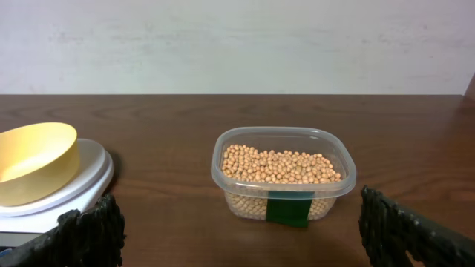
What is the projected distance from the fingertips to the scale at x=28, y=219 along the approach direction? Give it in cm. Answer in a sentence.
In the gripper's forward direction, the gap from the tips to the scale measures 12.9 cm.
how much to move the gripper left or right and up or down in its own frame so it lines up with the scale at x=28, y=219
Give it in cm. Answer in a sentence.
Move the gripper 23.2 cm to the left and 12.9 cm down.
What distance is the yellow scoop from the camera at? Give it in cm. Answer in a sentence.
The z-distance from the camera to the yellow scoop is 32.0 cm.
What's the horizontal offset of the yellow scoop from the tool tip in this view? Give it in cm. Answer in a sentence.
To line the gripper up with the yellow scoop, it needs to move 26.4 cm to the left.
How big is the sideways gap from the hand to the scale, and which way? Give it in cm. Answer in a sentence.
The lateral offset of the scale from the gripper fingertips is 23.2 cm to the left.
